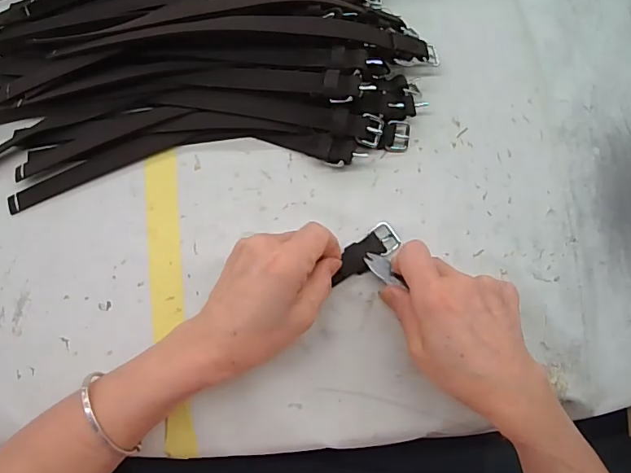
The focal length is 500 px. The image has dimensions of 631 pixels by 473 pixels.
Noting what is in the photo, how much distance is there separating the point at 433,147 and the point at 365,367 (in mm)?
172

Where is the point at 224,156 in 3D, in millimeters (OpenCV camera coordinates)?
(-67, -59, 363)

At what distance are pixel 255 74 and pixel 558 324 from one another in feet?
0.98

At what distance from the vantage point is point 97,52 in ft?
1.11

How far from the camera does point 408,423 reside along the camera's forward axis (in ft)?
1.09

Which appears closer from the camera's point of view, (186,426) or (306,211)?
(186,426)

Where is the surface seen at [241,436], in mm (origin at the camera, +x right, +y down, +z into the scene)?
(-49, 138, 321)

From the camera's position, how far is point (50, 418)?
27.3cm

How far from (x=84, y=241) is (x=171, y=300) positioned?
3.17 inches

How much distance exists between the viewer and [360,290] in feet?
1.14

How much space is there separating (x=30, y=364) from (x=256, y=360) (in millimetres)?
178

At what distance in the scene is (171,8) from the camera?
345 mm

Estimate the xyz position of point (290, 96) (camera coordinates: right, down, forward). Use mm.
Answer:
(-18, -102, 353)

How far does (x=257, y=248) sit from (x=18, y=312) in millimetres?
200

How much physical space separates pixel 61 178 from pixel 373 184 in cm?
23.8

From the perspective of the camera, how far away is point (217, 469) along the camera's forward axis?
0.47 m

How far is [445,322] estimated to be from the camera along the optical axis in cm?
28.1

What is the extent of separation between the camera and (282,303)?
282mm

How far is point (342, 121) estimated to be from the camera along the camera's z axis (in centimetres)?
34.8
